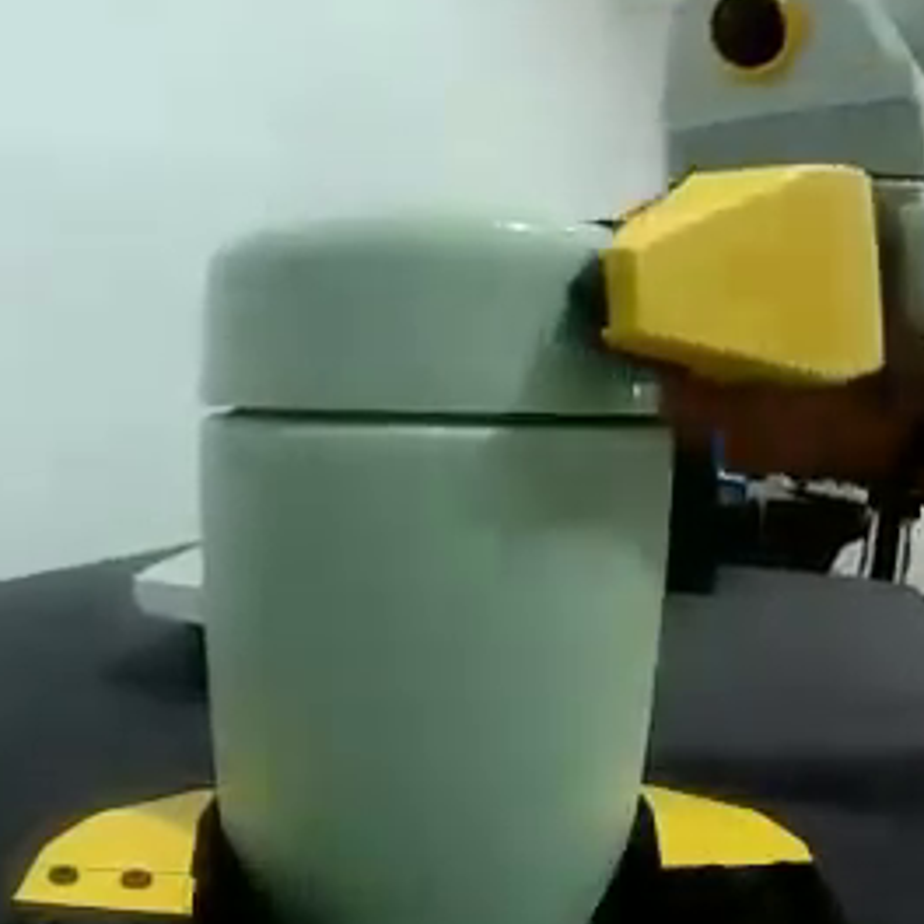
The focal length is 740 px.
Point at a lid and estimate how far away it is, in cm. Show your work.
Location: (376, 313)
Edges: (430, 215), (430, 411)
Span in the image = 411 - 215 = 196 px
Real span ≈ 2.0 cm
Depth = focal length × real span / span in the image = 740 × 2.0 / 196 = 7.6 cm
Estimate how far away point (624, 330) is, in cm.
6.3
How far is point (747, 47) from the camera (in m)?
0.15
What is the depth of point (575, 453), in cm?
7.6
